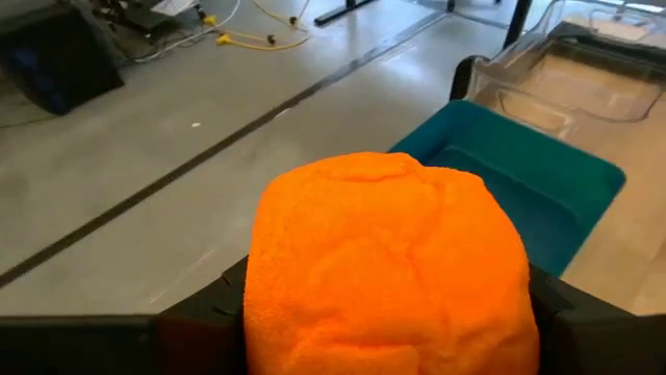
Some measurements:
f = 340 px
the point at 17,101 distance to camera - 86.3 in
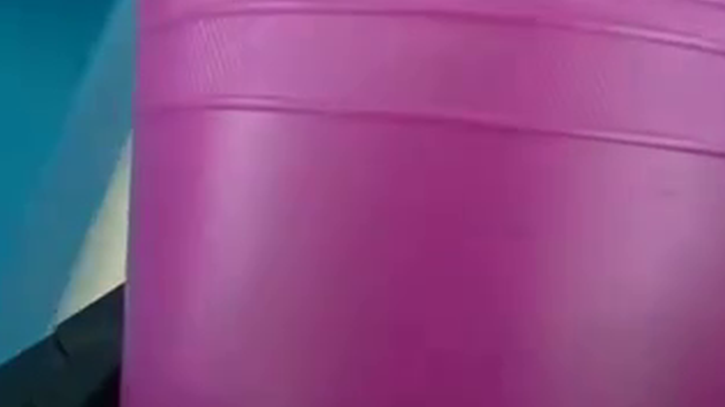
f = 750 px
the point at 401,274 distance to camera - 2.1 in
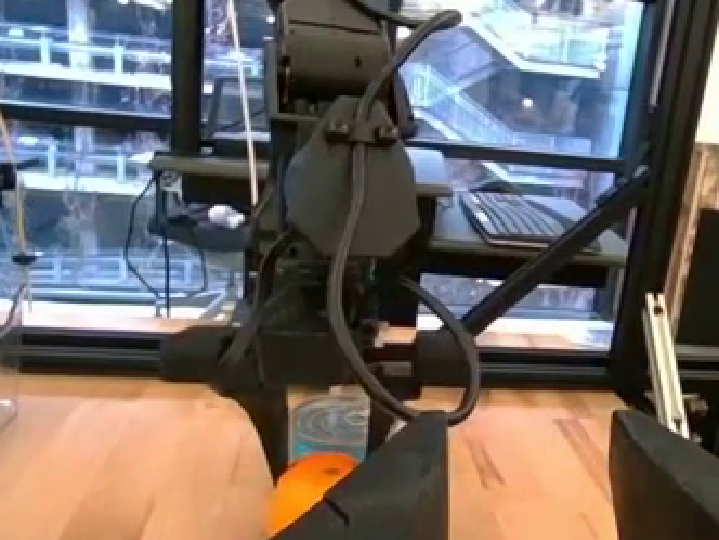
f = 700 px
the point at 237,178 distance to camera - 44.7 in
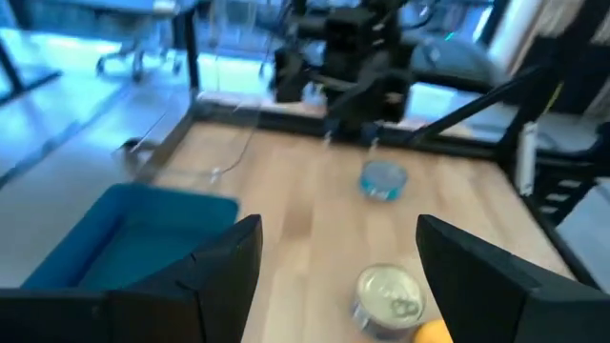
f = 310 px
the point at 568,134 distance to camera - 119.8 in
